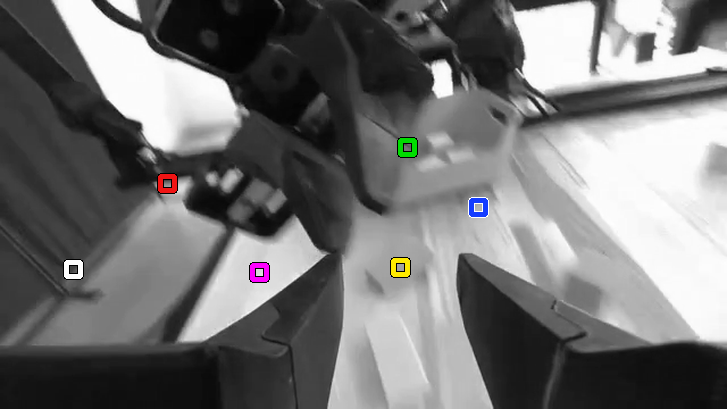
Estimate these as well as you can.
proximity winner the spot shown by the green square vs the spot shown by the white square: spot shown by the green square
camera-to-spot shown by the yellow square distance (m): 0.33
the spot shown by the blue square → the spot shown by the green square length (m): 0.29
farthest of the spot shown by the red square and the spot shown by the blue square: spot shown by the red square
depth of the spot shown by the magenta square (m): 0.39
